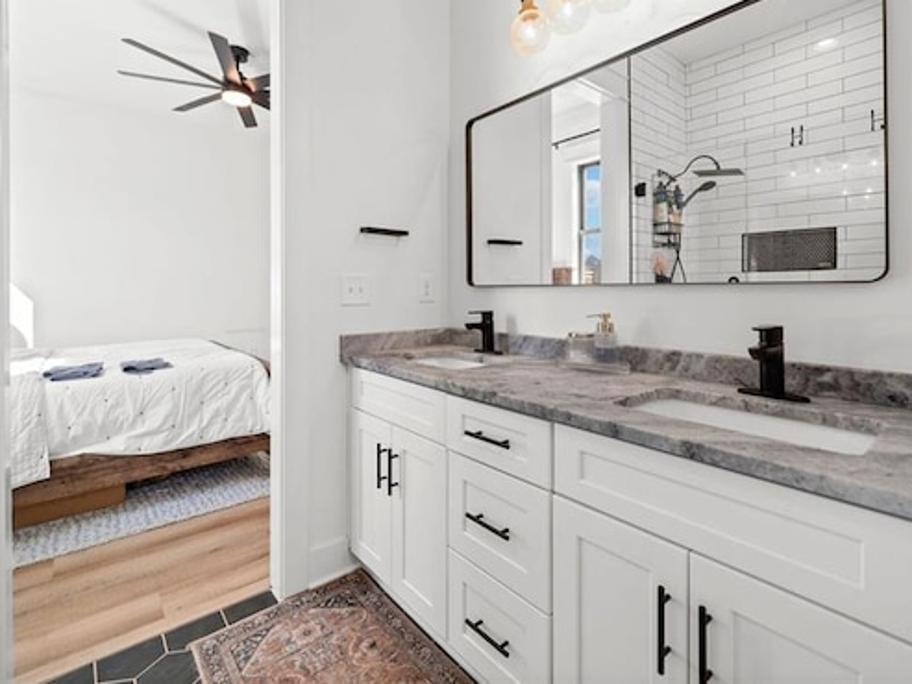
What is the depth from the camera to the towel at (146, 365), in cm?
289.3
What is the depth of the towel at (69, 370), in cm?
268.1
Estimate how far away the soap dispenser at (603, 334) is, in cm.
158.4
